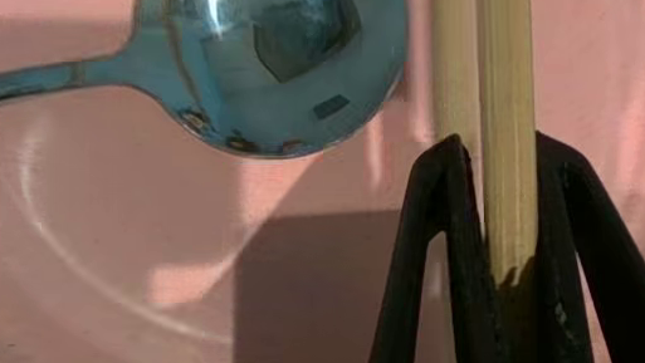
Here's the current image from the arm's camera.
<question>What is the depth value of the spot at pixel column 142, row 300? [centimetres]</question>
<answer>Around 16.1 centimeters.</answer>
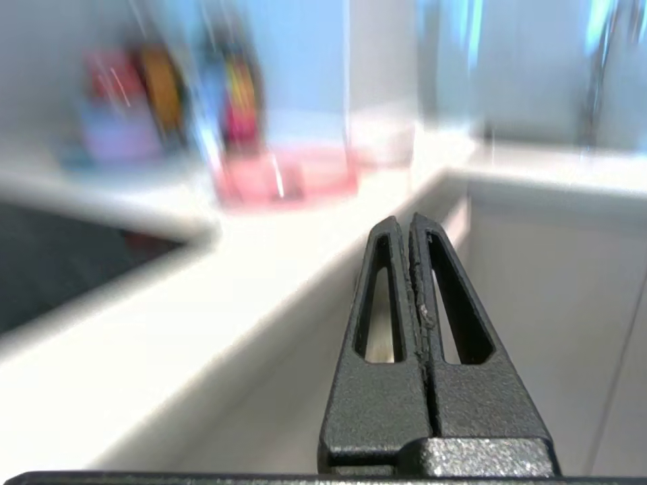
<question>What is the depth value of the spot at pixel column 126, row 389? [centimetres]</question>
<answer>Around 24.5 centimeters.</answer>
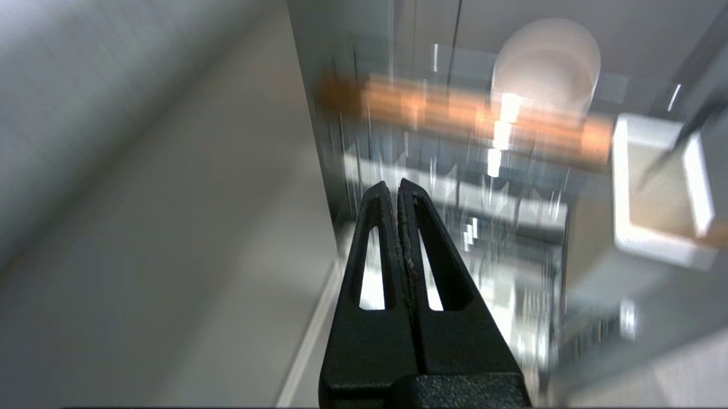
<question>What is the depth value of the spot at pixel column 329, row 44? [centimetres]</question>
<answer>Around 58.7 centimeters.</answer>
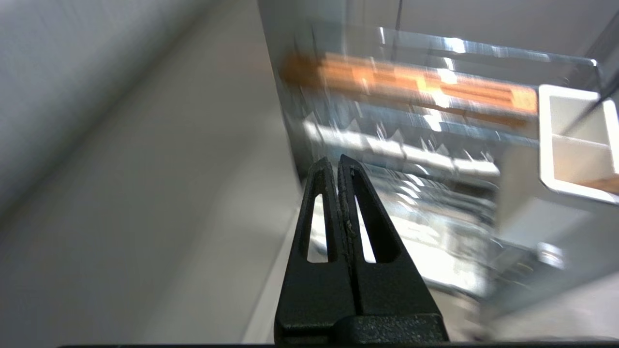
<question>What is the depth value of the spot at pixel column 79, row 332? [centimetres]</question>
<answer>Around 15.2 centimeters.</answer>
